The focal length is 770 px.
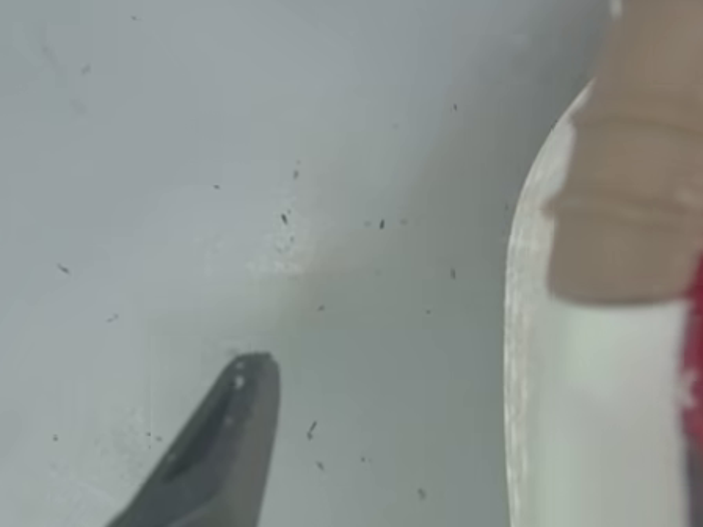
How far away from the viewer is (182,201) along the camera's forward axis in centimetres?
21.9

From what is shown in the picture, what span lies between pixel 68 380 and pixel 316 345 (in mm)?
70

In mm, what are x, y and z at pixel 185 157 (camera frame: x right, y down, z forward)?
(-44, -28, 218)

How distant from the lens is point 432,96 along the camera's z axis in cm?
20.9

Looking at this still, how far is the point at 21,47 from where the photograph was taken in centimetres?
22.2

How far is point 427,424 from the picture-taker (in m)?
0.210

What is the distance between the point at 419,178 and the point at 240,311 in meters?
0.061

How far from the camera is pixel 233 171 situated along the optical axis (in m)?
0.217

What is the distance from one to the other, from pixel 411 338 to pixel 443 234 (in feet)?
0.097

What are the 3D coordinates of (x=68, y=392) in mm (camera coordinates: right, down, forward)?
(-78, 36, 223)

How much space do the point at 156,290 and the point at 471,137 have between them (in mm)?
96

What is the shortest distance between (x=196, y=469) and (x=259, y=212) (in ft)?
0.447

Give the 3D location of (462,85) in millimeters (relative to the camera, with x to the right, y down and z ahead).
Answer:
(30, -47, 207)

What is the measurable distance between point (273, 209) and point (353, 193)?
0.022 m

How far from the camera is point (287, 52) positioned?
214 mm

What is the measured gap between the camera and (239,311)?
218 millimetres

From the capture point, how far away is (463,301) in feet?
0.683

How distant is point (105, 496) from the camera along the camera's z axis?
0.729ft
